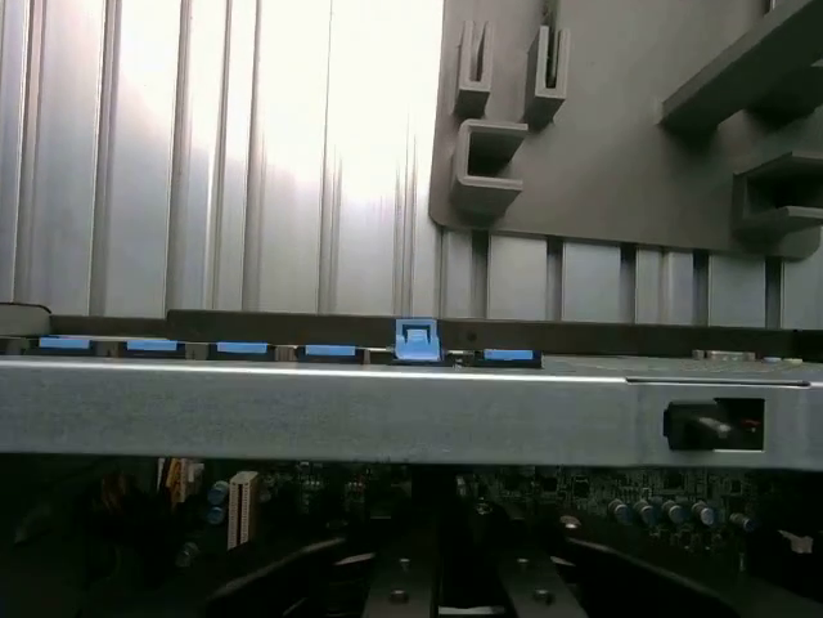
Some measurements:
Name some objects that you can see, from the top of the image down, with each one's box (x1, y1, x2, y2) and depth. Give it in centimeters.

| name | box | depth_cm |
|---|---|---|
| grey plastic panel | [430, 0, 823, 258] | 26.5 |
| grey metal bar | [661, 0, 823, 131] | 19.2 |
| blue plastic clip | [395, 319, 441, 362] | 13.0 |
| blue plastic clip | [39, 337, 91, 350] | 11.1 |
| blue plastic clip | [126, 340, 179, 351] | 11.2 |
| blue plastic clip | [216, 341, 267, 354] | 11.5 |
| blue plastic clip | [305, 345, 356, 357] | 11.6 |
| blue plastic clip | [484, 349, 535, 362] | 11.6 |
| grey plastic panel | [0, 358, 823, 470] | 9.4 |

